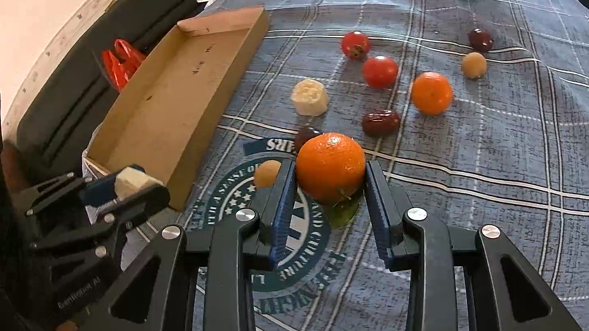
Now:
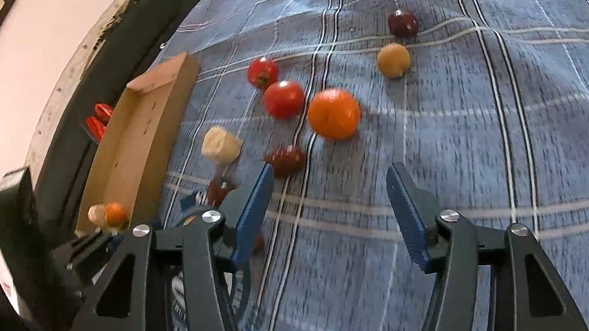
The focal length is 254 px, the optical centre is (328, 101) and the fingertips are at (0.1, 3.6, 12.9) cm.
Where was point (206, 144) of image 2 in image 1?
[297, 93]
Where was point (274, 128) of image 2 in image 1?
[365, 94]
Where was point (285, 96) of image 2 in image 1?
[383, 69]
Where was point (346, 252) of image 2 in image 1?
[434, 202]
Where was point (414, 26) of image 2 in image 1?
[489, 44]
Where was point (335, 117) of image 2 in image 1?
[437, 96]
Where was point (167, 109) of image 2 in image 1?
[239, 54]
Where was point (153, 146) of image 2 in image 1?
[221, 84]
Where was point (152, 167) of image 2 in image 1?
[215, 105]
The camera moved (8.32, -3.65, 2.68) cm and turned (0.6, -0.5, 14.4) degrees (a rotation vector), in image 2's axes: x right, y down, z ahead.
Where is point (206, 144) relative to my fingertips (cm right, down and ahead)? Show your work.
In image 1: (297, 93)
Lens distortion: too large to triangulate
Estimated depth ≈ 20.7 cm
Right of the camera ≈ -11.0 cm
Down from the camera ≈ 3.9 cm
Offset = (right, down, depth) - fingertips = (-11.0, 3.9, 20.7) - (0.1, 3.6, 12.9) = (-11.1, 0.3, 7.8) cm
If I closed now, would that point be between the fingertips? no
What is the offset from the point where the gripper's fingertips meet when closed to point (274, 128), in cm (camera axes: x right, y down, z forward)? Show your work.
In image 1: (365, 94)
Lens distortion: small
Corrected for the turn = (365, 94) rotated by (-0.6, 0.5, -14.4) degrees = (365, 87)
Disparity in x = 365 - 274 = 91 px
Pixels from centre = 365 - 328 = 37 px
Depth = (focal length · move right - pixels from centre · move ahead) / disparity = (254 · 8.32 - 37 · 2.68) / 91 = (2113.28 - 99.16) / 91 = 2014.12 / 91 = 22.1 cm
Right of the camera = (x - centre x) · depth / focal length = (274 - 328) · 22.1 / 254 = -4.7 cm
Down from the camera = (y - centre y) · depth / focal length = (128 - 101) · 22.1 / 254 = 2.3 cm
Offset = (right, down, depth) - fingertips = (-4.7, 2.3, 22.1) - (0.1, 3.6, 12.9) = (-4.8, -1.3, 9.2) cm
If I closed now, would that point be between the fingertips? no
